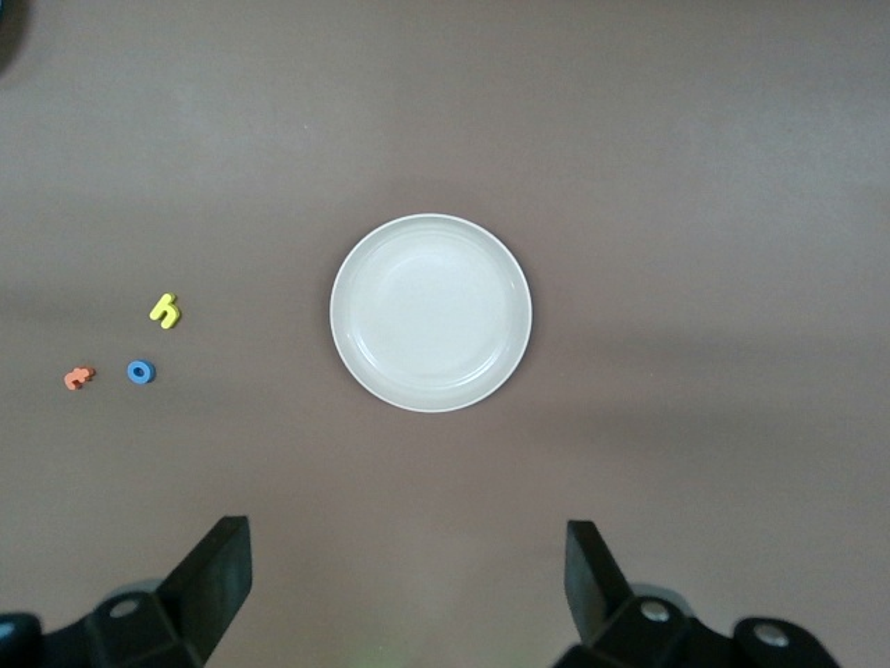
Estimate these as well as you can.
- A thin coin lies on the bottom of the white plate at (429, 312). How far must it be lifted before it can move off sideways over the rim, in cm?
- About 1.8 cm.
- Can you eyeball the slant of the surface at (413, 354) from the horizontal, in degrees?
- About 2 degrees.
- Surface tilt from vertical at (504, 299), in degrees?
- About 70 degrees.
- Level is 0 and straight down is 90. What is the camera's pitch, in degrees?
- About 77 degrees.
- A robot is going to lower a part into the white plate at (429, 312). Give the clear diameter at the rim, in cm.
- About 18.6 cm.
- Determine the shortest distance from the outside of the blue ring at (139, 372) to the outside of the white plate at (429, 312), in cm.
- About 20.6 cm.
